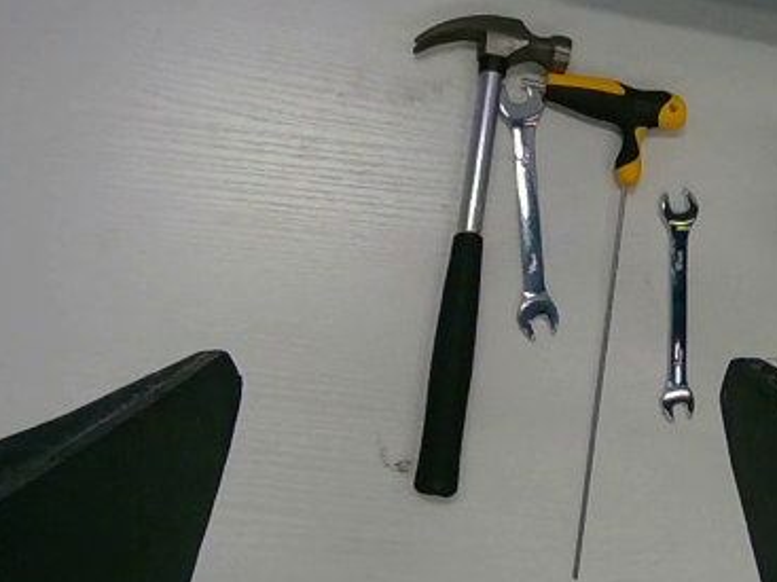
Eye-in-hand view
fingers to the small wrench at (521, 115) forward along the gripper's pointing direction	257 mm
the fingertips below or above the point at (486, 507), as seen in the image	above
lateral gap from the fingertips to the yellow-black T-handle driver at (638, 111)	right 71 mm
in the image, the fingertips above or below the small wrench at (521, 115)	below
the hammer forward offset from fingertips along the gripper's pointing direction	280 mm
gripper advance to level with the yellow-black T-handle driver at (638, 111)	261 mm
